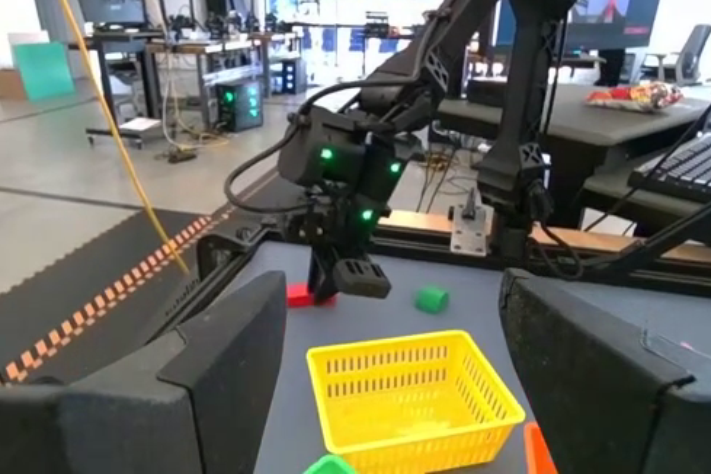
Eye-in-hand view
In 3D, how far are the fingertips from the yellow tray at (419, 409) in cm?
36.3
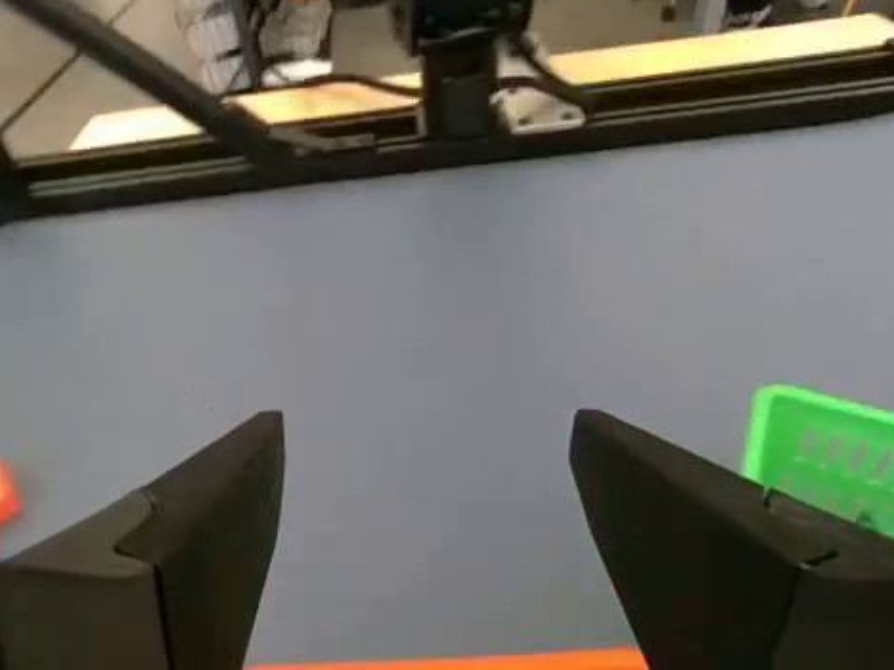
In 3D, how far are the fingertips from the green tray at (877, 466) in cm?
17.6
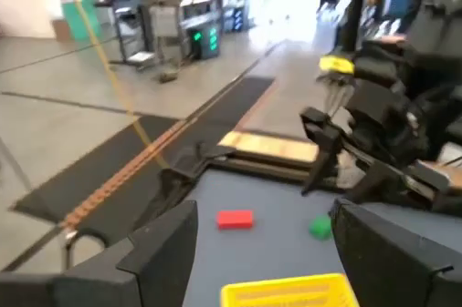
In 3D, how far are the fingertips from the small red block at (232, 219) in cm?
41.6
